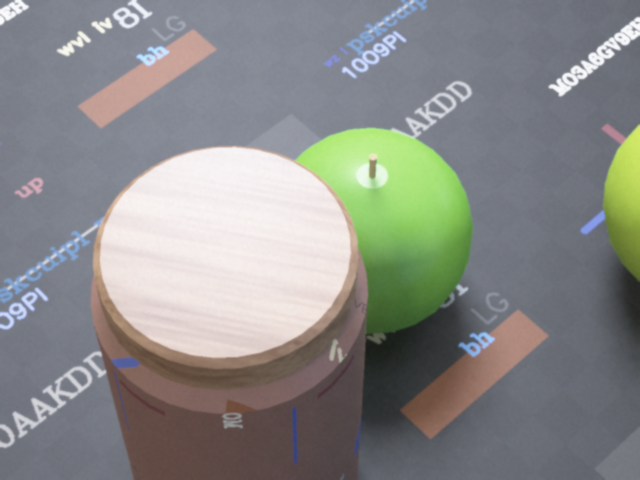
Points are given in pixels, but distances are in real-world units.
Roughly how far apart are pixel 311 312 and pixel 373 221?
0.11 m

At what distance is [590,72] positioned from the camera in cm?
57.8

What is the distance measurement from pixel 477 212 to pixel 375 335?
2.59 inches

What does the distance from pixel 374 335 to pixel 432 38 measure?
14.1cm

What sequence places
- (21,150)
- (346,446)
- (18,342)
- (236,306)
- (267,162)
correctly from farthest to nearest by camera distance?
(21,150), (18,342), (346,446), (267,162), (236,306)

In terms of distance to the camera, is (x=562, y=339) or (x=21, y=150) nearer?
(x=562, y=339)

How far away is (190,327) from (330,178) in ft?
0.43

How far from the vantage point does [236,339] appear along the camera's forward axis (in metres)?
0.35

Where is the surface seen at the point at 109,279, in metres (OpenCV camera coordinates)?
(-0.052, 0.010, 0.359)

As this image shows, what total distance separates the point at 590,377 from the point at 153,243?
0.652ft

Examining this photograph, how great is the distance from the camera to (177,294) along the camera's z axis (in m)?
0.36

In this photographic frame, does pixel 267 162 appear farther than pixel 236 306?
Yes

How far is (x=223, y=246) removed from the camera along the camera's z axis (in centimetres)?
36.4

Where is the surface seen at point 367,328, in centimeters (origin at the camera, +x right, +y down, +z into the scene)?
(1.6, 2.9, 48.2)

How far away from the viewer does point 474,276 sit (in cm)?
52.5

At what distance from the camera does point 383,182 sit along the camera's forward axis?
46.8 centimetres

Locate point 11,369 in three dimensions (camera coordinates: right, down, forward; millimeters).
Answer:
(-107, 45, 503)

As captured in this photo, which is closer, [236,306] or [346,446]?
[236,306]

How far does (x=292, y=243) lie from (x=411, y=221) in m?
0.11

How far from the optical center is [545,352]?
507 mm

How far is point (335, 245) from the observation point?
365 mm

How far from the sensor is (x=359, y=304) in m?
0.38

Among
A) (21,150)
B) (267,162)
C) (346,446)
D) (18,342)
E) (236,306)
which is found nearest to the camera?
(236,306)
